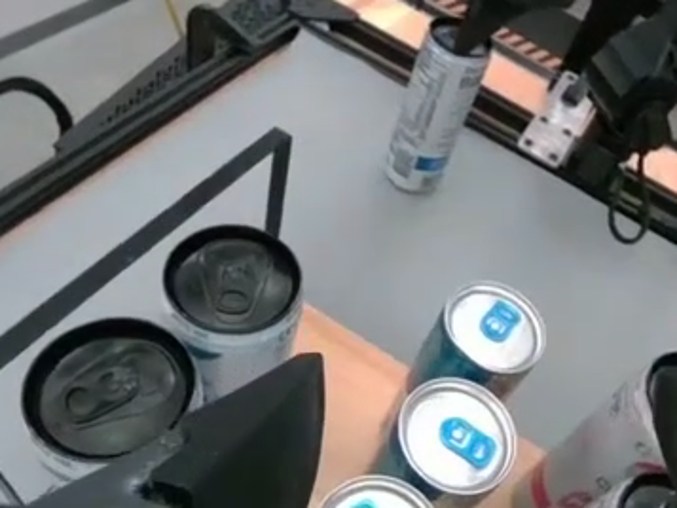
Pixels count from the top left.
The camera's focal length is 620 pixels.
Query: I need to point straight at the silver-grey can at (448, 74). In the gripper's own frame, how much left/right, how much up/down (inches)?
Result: Move the gripper 0.1 in to the right and 1.7 in up.
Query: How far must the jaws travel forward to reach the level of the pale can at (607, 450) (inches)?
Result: Approximately 6.3 in.
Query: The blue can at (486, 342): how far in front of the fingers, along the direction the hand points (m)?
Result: 0.171 m ahead.
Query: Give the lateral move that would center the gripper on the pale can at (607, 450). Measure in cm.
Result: 7.7 cm to the right, approximately.
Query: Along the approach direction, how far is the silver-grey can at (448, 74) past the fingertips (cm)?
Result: That'd be 42.0 cm.
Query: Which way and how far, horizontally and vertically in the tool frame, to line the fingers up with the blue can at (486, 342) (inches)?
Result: In the tool frame, pointing the fingers straight at the blue can at (486, 342) calls for a shift of 0.6 in to the right and 2.8 in down.
